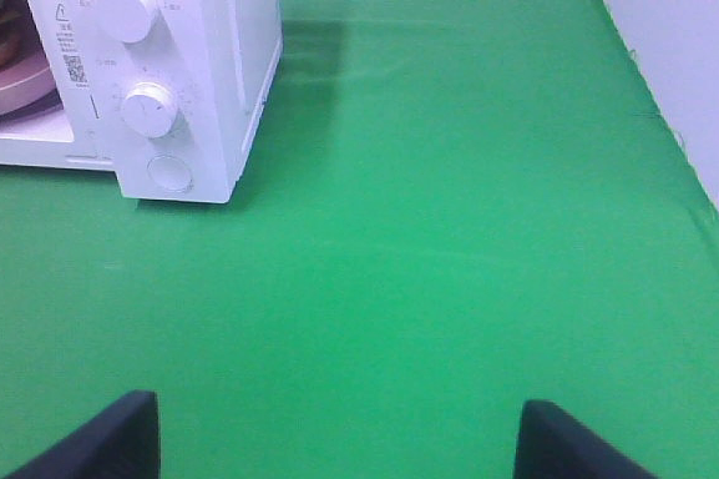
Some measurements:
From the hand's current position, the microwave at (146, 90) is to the left.
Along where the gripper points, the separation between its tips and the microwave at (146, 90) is 0.37 meters.
